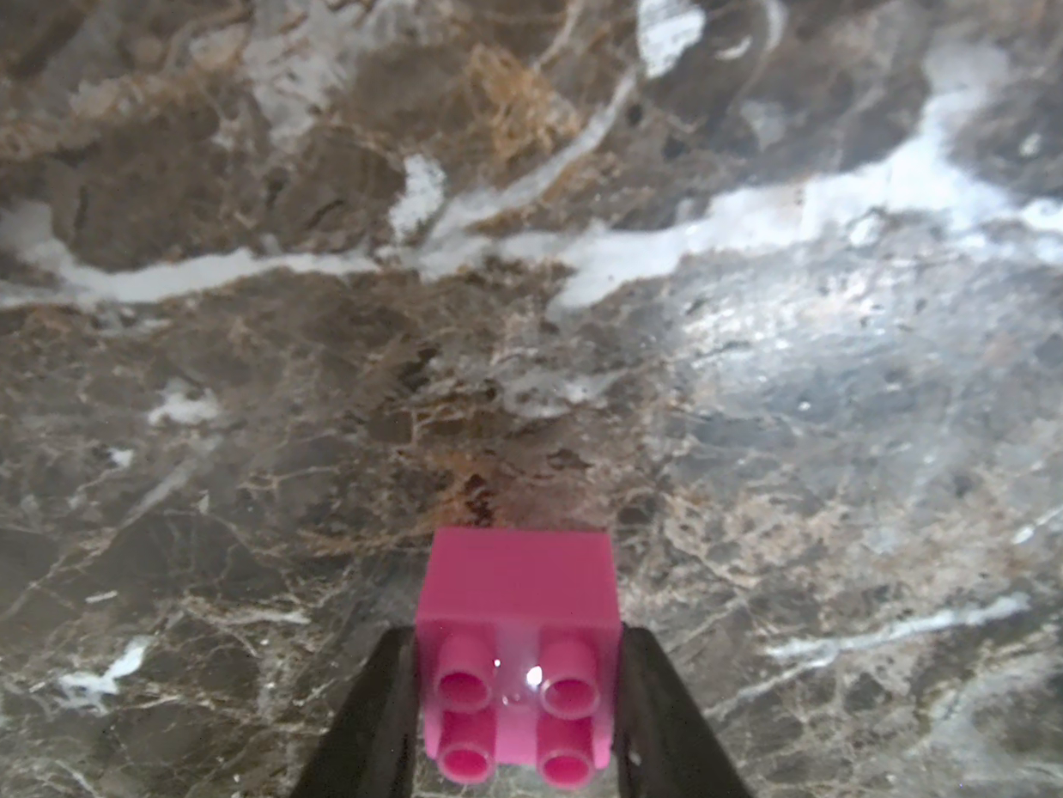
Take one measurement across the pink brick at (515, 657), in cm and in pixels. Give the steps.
Real size ≈ 3.0 cm
Opposite edges: (419, 654), (617, 662)
Apparent size = √((617 - 419)² + (662 - 654)²) = 198 px
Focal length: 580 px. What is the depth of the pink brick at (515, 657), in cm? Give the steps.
Distance from the camera = focal length × real size / apparent size = 580 × 3.0 / 198 = 8.8 cm
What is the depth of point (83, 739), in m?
0.132
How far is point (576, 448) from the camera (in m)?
0.098
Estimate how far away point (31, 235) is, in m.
0.088
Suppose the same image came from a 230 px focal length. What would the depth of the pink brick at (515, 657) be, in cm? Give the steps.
Distance from the camera = focal length × real size / apparent size = 230 × 3.0 / 198 = 3.5 cm
